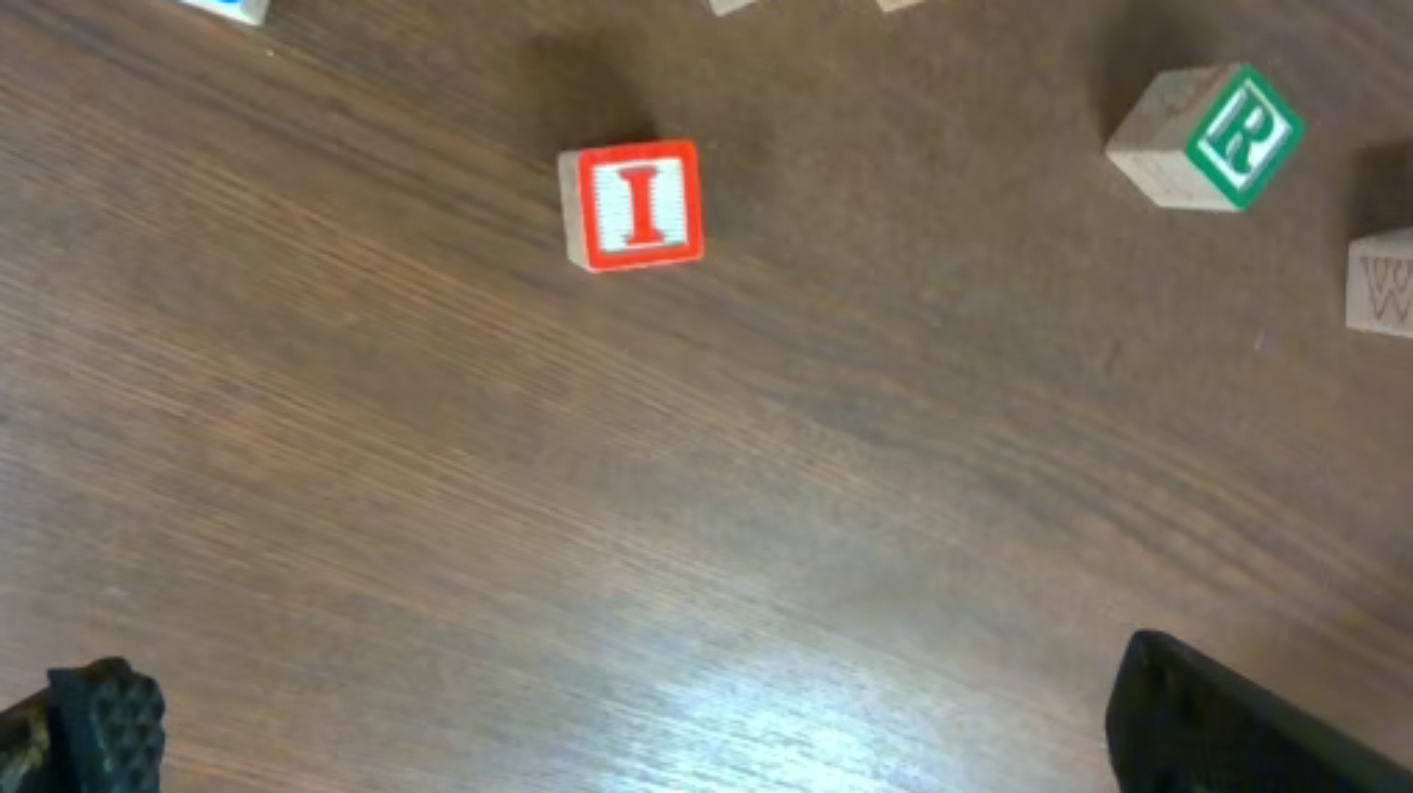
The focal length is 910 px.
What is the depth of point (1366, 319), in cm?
30.7
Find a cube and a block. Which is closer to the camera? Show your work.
Cube: at (635, 205), depth ≈ 22.3 cm
Block: at (1210, 132), depth ≈ 25.1 cm
Compare the depths: 22.3 < 25.1
Answer: cube
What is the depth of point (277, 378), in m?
0.245
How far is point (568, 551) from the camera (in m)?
0.274
